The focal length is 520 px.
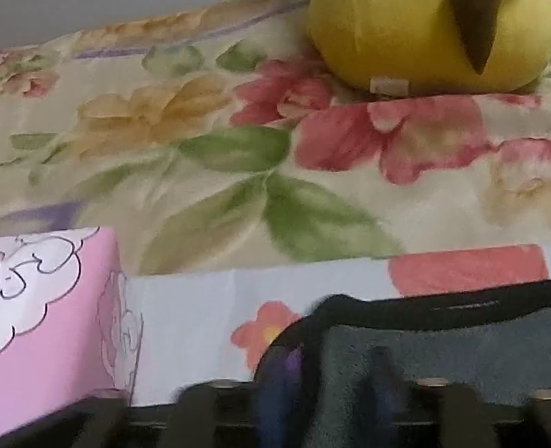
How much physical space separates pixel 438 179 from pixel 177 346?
198 mm

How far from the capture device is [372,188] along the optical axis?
31.5cm

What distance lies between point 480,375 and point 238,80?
0.37 meters

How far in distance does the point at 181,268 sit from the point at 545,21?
0.35m

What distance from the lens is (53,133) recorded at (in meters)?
0.43

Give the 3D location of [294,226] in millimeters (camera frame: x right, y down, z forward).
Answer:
(11, 1, 293)

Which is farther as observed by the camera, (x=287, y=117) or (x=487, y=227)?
(x=287, y=117)

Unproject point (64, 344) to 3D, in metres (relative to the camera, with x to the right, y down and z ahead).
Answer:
(-0.061, 0.033, 0.136)

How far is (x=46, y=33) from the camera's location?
1.32m

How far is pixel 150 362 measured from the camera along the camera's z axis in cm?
19.8

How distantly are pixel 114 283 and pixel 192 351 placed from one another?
0.152ft

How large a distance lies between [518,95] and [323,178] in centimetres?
19.3

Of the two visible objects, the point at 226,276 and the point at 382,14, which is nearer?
the point at 226,276

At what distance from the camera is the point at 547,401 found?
85mm

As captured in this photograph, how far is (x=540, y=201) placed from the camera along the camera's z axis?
289 millimetres

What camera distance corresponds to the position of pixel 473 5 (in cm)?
32.8

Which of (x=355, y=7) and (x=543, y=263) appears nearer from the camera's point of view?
(x=543, y=263)

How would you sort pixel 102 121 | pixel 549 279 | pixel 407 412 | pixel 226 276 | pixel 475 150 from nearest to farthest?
pixel 407 412
pixel 549 279
pixel 226 276
pixel 475 150
pixel 102 121

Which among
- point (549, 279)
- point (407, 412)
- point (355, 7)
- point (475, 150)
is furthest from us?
point (355, 7)

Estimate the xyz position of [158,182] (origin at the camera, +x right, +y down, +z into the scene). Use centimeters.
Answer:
(-8.0, -2.8, 34.5)

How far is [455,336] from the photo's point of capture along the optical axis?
18.1cm

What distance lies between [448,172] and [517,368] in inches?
7.07

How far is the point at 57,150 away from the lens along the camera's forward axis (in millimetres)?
402
